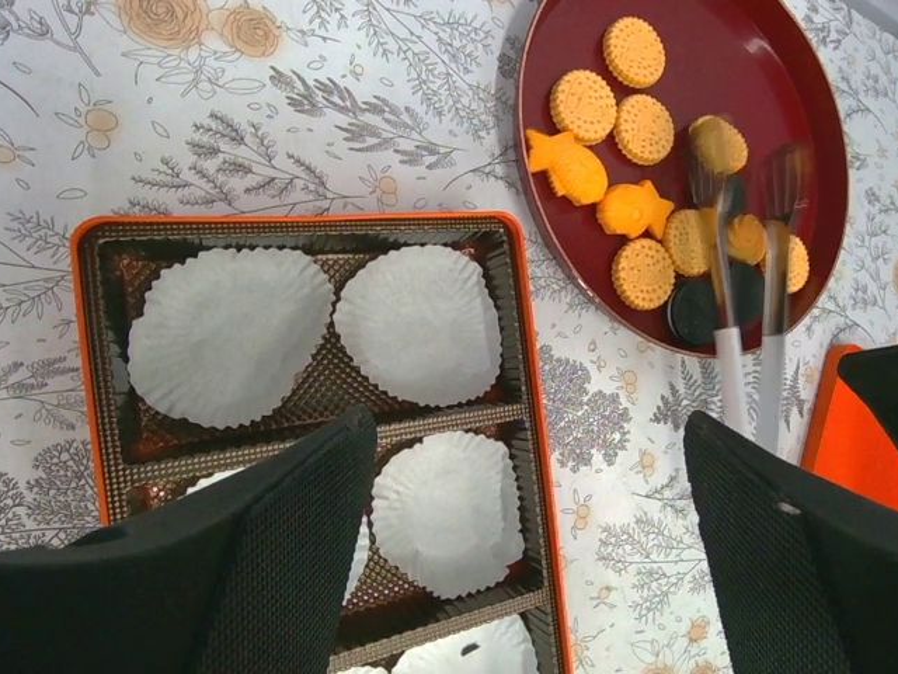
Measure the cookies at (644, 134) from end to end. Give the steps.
Real size ~ 5.0 cm
Edges: (644, 94), (644, 164)
Size in the image = 164 - 94 = 70 px
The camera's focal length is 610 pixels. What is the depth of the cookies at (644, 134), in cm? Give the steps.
Distance = focal length * real size / size in the image = 610 * 5.0 / 70 = 43.6 cm
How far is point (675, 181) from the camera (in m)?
0.441
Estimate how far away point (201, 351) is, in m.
0.290
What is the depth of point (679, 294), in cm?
42.3
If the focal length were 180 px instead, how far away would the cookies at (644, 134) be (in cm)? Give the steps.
Distance = focal length * real size / size in the image = 180 * 5.0 / 70 = 12.9 cm
